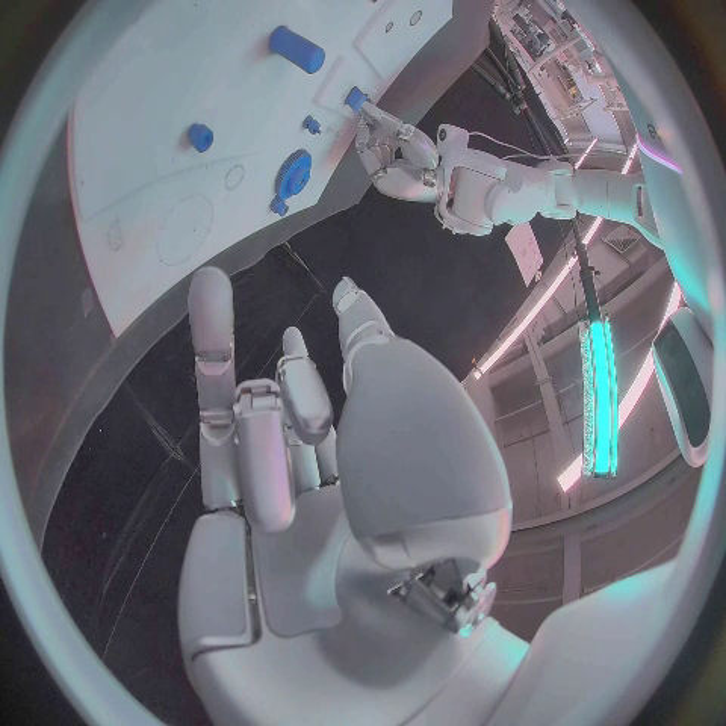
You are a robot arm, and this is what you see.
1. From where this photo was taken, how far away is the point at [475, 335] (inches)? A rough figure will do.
42 in
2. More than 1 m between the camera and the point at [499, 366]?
yes
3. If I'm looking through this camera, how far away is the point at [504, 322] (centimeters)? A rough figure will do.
103 cm
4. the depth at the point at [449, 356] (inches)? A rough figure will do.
44 in
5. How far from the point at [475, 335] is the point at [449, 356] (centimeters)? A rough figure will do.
19 cm
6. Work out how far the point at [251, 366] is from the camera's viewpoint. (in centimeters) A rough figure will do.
71 cm
